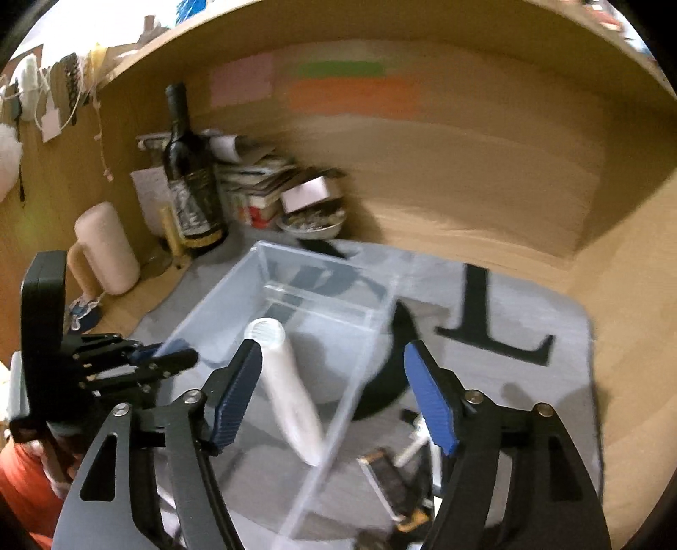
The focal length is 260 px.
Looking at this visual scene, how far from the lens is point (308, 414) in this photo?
0.193 metres

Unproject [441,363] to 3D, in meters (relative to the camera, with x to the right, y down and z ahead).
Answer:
(0.118, 0.088, 0.252)

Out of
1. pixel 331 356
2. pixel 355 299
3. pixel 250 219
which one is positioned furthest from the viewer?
pixel 250 219

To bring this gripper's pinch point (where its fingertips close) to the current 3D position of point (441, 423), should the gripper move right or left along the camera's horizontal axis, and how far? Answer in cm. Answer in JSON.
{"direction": "right", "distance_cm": 3.4}

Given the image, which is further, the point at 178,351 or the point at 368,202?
the point at 368,202

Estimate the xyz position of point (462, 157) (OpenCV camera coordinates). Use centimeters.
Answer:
(19.2, -18.1, 31.8)

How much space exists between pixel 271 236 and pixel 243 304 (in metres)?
0.141

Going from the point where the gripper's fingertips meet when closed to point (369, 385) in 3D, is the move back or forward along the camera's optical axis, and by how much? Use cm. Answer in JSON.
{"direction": "forward", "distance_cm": 11.0}

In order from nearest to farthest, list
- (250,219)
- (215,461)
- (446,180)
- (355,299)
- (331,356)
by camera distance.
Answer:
(215,461), (331,356), (355,299), (446,180), (250,219)

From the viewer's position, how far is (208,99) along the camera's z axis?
0.390 meters

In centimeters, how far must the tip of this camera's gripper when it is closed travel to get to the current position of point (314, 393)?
12.7

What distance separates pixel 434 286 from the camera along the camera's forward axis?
1.107ft

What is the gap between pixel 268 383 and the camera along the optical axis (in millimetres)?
213

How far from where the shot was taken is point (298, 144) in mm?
403

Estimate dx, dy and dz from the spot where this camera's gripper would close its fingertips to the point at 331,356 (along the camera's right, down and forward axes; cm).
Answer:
(0.0, 4.2, 13.6)

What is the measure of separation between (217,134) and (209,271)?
206mm

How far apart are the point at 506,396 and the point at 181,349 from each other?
1.061ft

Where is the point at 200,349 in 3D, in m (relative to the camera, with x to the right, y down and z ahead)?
(-0.128, 0.067, 0.227)

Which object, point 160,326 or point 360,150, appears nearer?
point 160,326

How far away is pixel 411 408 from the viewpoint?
218 millimetres

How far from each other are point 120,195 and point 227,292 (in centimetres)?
33.1

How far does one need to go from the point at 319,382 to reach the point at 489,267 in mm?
352

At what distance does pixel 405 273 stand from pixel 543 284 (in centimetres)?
28.4

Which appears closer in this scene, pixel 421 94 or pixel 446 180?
pixel 421 94

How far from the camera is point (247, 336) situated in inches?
9.59

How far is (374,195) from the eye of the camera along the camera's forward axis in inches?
16.35

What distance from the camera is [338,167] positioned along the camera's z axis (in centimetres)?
40.7
